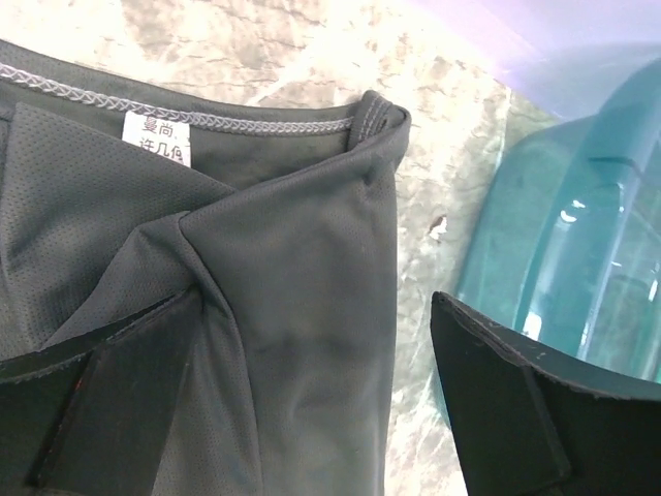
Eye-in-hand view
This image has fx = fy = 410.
Operator: Along the viewing direction, how far away is the point at (x=656, y=183)?
Robot: about 31 cm
Operator: Where along the depth axis is the point at (x=629, y=327), counting from the camera?
Robot: about 37 cm
Operator: From the viewpoint of this shot, is the point at (x=273, y=396) under 40 cm away? (Y/N)
Robot: Y
Operator: Camera distance of the point at (x=470, y=18)?
Robot: about 19 cm
Operator: Tell me how far into the scene the point at (x=405, y=397) sits, measured from the camera.
Robot: about 22 cm
Operator: Give me the direct distance from the point at (x=405, y=397) to the point at (x=470, y=18).
Robot: about 19 cm
Operator: is the camera less than 38 cm away from the point at (x=381, y=399)
(Y/N)
Robot: Y
Operator: How much distance separates the camera from the point at (x=408, y=321)?
Robot: about 22 cm
